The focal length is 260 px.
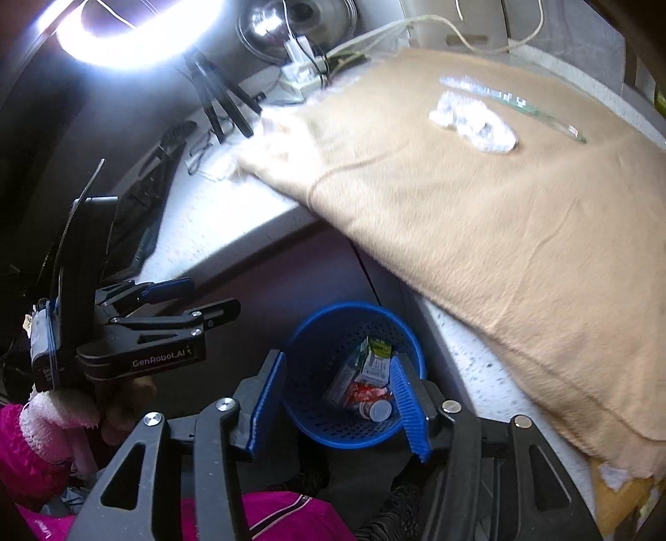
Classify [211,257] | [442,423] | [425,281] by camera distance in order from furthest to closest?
[211,257]
[425,281]
[442,423]

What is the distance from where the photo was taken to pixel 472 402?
0.123 m

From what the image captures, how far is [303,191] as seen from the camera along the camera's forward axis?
0.199 m

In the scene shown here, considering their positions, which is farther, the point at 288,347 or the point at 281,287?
the point at 288,347

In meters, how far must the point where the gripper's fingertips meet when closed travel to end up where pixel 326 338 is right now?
0.402

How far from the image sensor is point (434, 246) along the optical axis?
5.60 inches

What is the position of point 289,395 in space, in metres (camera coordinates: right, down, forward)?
(-0.082, 0.192, 0.429)

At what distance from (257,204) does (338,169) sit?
10.3cm

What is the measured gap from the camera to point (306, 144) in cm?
23.8

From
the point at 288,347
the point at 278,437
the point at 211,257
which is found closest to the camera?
the point at 211,257

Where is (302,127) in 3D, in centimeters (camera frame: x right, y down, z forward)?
(-3.7, -18.5, 25.1)

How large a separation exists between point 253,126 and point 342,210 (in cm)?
32.5

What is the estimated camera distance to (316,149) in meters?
0.231

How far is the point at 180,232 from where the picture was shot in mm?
294

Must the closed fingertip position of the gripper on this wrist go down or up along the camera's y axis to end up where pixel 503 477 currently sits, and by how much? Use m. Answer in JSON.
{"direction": "down", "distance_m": 0.022}

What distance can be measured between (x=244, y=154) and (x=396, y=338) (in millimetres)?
425

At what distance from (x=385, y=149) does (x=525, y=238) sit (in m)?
0.151

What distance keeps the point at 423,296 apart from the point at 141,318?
186mm

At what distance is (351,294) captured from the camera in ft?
1.519

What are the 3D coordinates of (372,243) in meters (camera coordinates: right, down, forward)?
(0.025, -0.030, 0.166)

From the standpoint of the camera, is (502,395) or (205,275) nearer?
(502,395)

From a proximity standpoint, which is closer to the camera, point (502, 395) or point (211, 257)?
point (502, 395)

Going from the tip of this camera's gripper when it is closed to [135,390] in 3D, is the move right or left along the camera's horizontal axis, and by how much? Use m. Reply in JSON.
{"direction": "left", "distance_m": 0.141}

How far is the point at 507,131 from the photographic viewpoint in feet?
0.565

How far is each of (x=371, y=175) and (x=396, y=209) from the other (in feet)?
0.150

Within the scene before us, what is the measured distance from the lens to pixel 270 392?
0.091 m

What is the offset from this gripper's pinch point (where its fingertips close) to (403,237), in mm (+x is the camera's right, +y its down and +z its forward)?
(42, -68, 23)
